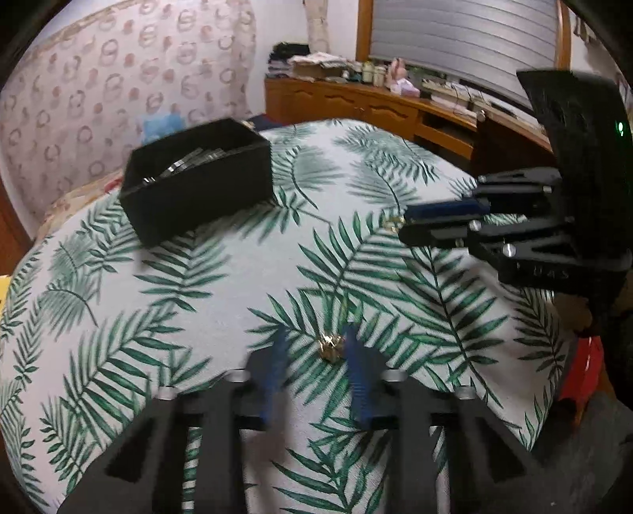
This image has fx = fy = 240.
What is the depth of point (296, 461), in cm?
8.8
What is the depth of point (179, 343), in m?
0.123
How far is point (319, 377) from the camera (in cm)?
11.8
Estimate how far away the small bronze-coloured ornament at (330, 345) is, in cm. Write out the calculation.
True span ≈ 1.5 cm
Edges: (330, 362), (331, 334)
Span in the image = √((331 - 330)² + (362 - 334)²) = 28 px
Distance from the camera = focal length × true span / span in the image = 240 × 1.5 / 28 = 12.9 cm
